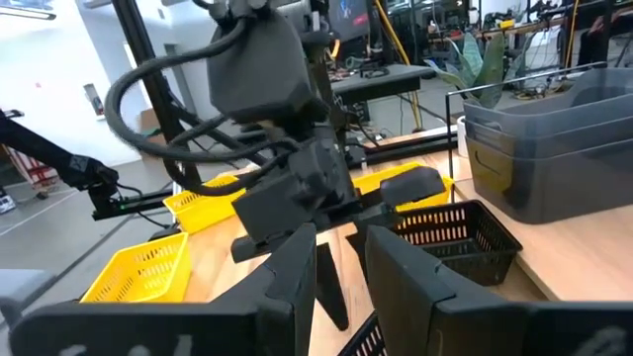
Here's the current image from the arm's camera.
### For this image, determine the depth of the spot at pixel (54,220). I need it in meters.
approx. 3.296 m

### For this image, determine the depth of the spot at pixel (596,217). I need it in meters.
approx. 0.352 m

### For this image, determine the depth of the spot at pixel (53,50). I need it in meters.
approx. 3.793 m

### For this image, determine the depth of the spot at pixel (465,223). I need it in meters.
approx. 0.416 m

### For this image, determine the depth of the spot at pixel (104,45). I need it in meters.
approx. 3.977 m

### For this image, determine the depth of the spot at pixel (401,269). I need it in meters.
approx. 0.074 m

